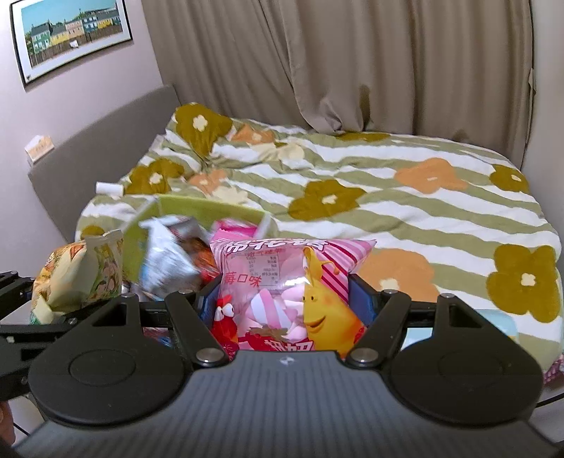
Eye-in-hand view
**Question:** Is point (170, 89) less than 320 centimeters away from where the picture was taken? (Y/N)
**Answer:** Y

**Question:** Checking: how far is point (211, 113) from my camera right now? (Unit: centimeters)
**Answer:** 119.4 centimeters

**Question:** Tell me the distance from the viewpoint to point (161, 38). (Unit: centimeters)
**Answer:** 126.2 centimeters

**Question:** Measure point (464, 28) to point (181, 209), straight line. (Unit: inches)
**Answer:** 52.5 inches

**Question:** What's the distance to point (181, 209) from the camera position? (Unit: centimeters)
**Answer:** 46.3 centimeters

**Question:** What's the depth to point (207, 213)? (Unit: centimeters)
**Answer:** 44.6 centimeters

